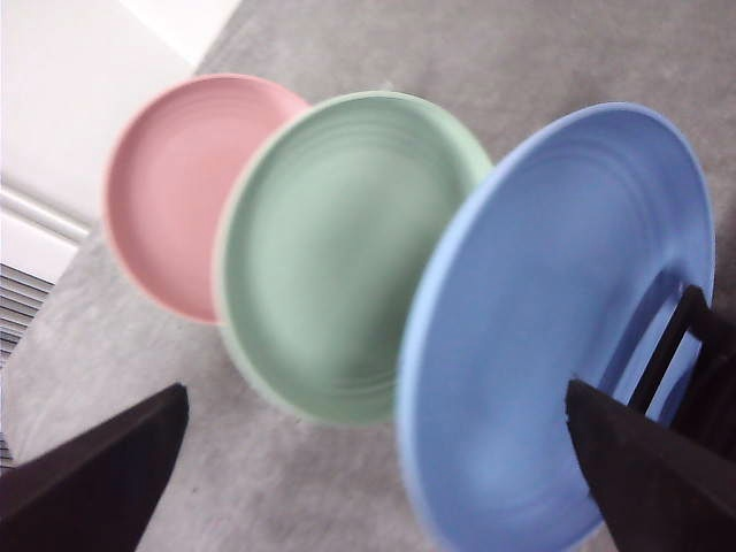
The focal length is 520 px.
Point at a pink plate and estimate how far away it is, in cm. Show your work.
Position in the image: (184, 189)
Opposite edges: (142, 288), (234, 73)
Span in the image = sqrt((234 - 142)^2 + (288 - 73)^2) = 234 px
Real span ≈ 18.0 cm
Depth = focal length * real span / span in the image = 520 * 18.0 / 234 = 40.0 cm
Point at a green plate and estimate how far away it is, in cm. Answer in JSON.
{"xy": [345, 252], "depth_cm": 31.8}
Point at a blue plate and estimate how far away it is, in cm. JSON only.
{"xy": [564, 323], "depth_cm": 23.8}
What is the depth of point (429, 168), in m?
0.332
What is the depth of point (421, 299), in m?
0.166
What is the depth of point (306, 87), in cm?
62.3
